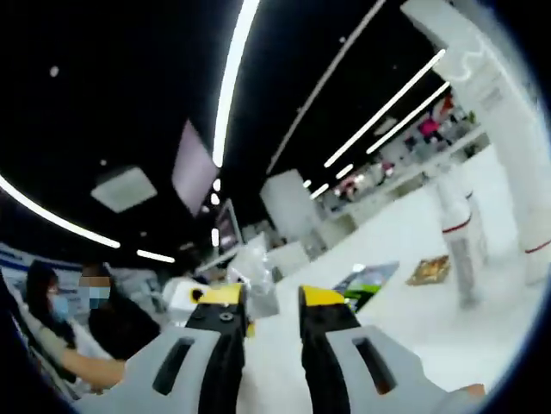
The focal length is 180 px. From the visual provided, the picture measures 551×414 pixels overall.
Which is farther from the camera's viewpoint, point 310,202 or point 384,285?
point 310,202

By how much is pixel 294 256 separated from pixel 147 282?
355.9cm

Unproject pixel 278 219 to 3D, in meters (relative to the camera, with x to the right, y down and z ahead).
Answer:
(0.116, 0.340, 4.587)

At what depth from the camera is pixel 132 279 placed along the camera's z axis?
3002 mm

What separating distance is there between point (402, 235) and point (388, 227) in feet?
0.521

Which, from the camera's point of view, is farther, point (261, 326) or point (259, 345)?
point (261, 326)

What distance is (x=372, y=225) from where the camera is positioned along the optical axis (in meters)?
0.686

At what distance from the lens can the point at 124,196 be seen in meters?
2.209

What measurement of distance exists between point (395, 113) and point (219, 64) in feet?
14.554

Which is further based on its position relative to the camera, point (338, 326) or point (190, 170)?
point (190, 170)

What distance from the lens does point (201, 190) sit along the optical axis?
96.6 centimetres

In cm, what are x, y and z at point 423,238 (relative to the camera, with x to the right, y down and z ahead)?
(28.9, 6.3, 26.3)

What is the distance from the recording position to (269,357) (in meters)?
0.182

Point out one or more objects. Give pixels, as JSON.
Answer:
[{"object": "slimmer bottle", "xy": [461, 237]}, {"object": "tall white tube", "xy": [504, 112]}]

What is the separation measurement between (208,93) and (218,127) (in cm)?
49.7

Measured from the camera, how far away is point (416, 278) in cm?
17.6

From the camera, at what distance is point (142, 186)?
2.371 m

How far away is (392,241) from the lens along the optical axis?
0.366 meters
